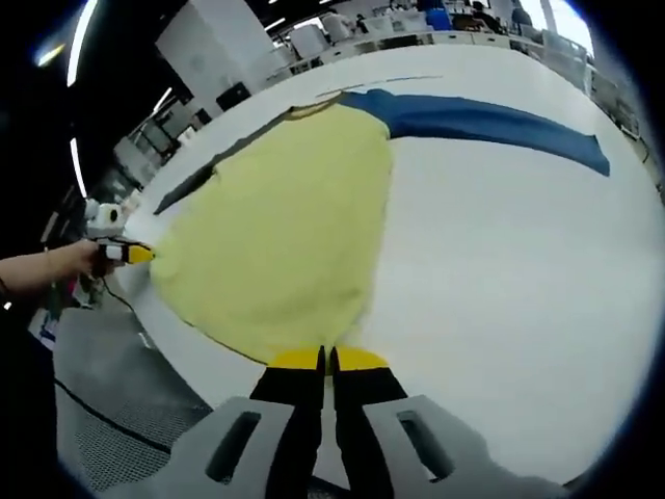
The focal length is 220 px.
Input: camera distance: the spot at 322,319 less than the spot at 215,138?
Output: yes
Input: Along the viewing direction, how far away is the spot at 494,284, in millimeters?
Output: approx. 99mm
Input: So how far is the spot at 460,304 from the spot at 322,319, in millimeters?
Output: approx. 83mm
